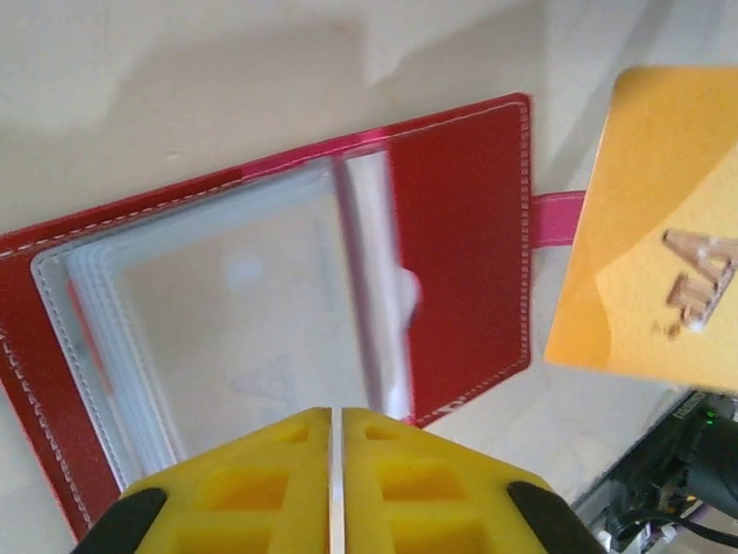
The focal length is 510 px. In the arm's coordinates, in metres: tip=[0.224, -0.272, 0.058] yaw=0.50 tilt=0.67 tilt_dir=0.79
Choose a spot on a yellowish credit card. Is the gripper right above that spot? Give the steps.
Yellowish credit card: at (677, 108)
Spot straight below the gripper: (254, 367)
Gap right in the image: about 0.078 m
Gap up in the image: about 0.057 m
Image right, in the arm's axes = (cos(yaw), sin(yaw)) = (cos(0.50), sin(0.50)) = (0.878, 0.479)
Image up, in the arm's axes = (-sin(yaw), cos(yaw)) = (-0.479, 0.878)
Move = gap right * image right + gap up * image up = 0.078 * (0.878, 0.479) + 0.057 * (-0.479, 0.878) = (0.041, 0.087) m
New position = tip + move = (0.224, -0.272) + (0.041, 0.087) = (0.265, -0.185) m
Distance to move = sqrt(0.041^2 + 0.087^2) = 0.096 m
Lined up (within 0.02 m)? 0.096 >= 0.02, so no
